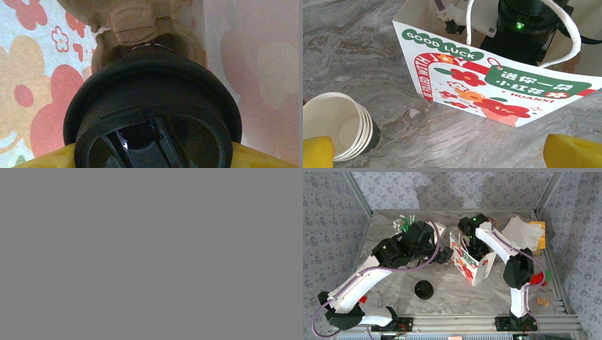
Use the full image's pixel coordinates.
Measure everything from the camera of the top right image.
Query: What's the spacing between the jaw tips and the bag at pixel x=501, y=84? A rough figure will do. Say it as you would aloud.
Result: One hundred eighty-six millimetres.
